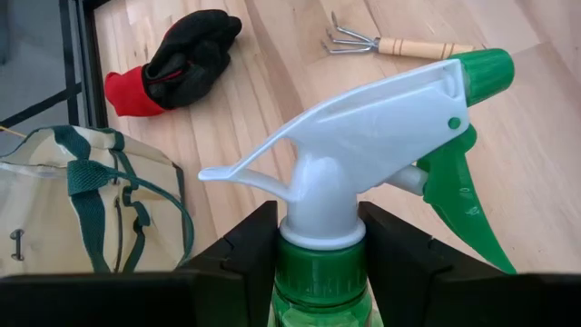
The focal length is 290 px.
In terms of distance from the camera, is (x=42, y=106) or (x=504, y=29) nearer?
(x=504, y=29)

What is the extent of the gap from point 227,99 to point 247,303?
13.43 inches

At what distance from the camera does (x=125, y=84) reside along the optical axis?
354 millimetres

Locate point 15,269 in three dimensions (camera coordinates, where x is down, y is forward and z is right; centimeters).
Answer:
(9.4, 26.5, -25.2)

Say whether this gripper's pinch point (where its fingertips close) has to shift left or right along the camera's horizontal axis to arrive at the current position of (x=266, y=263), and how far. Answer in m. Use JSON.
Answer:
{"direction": "left", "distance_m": 0.017}

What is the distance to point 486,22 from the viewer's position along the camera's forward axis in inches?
12.13

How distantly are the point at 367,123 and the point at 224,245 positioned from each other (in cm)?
4.8

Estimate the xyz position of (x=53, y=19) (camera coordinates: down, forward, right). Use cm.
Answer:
(-96.5, 191.4, -157.6)

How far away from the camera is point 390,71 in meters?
0.33

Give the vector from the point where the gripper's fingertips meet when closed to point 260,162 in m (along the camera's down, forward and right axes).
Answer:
(-0.024, 0.235, -0.047)

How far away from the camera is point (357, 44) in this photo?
0.34 metres

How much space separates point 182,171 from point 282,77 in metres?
0.17

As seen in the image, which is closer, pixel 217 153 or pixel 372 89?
pixel 372 89

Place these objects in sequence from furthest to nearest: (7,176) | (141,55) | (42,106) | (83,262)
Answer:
(42,106), (141,55), (83,262), (7,176)

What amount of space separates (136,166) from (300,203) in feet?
0.84

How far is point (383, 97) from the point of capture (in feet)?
0.26

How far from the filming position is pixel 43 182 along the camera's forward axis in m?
0.28

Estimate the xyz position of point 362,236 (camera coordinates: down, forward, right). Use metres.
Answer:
(0.020, 0.086, 0.020)

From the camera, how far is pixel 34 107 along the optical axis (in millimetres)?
1788

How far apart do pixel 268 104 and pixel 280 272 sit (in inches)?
11.58

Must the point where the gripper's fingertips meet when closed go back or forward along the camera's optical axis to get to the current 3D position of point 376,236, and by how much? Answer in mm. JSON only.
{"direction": "back", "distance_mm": 25}

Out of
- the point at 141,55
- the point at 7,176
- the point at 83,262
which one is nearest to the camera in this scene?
the point at 7,176

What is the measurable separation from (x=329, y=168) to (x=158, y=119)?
37.9cm

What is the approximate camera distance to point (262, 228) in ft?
0.27

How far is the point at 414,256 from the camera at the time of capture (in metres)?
0.07

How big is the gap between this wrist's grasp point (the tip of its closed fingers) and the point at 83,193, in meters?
0.20
